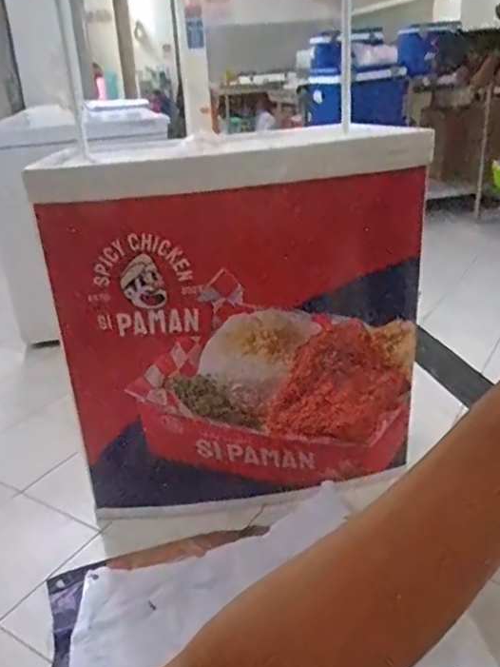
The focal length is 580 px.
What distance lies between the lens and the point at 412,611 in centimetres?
26.3

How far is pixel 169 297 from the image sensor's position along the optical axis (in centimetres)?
120.0

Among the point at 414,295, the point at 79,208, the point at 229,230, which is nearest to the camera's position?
the point at 79,208

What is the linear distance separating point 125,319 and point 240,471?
1.543ft

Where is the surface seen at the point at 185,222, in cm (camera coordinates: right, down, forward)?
(-12.7, -21.9, 115.7)

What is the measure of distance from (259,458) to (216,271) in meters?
0.47

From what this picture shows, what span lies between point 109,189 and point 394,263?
0.71 metres

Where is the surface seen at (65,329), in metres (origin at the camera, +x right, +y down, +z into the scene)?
(-0.410, -0.009, 1.277)

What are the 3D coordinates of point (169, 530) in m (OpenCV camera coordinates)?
(-0.196, 0.481, 1.404)

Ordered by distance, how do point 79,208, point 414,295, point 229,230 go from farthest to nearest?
point 414,295
point 229,230
point 79,208

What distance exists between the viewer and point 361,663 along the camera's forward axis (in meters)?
0.28

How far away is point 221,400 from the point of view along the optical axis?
1.31 meters

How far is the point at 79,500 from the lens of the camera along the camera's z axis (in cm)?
161.6

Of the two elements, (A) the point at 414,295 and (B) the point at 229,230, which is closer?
(B) the point at 229,230

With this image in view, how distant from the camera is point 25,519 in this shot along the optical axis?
4.734 ft

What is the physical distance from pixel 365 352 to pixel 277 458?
32.5 centimetres

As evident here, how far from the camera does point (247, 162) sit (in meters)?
1.34

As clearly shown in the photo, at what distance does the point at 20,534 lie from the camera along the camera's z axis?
1.40m

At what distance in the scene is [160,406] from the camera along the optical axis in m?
1.30

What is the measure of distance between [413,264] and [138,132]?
5.009 feet

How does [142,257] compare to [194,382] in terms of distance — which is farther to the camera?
[194,382]

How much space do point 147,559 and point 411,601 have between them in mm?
1112

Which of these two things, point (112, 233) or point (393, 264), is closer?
point (112, 233)
